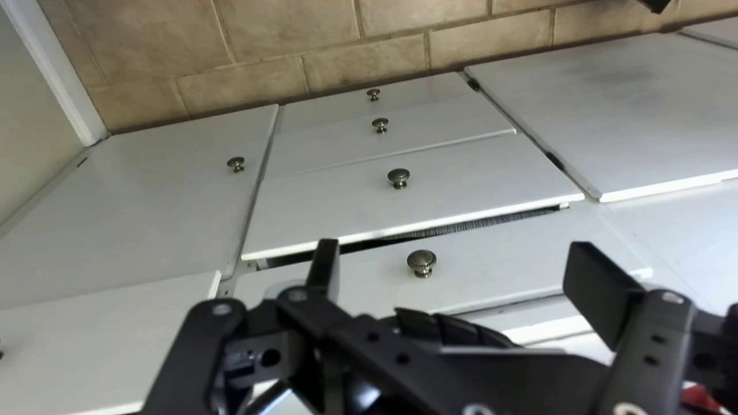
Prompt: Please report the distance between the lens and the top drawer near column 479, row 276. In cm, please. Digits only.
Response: 41

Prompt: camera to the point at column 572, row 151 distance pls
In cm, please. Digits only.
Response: 59

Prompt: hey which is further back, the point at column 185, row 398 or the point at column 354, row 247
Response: point at column 354, row 247

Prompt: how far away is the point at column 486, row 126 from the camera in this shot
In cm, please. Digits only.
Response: 69

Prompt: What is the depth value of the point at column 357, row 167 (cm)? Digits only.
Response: 64

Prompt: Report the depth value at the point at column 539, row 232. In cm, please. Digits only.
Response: 45

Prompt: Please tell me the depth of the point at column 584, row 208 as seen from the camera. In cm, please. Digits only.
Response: 48

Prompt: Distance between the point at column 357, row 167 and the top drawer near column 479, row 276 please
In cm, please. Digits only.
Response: 29

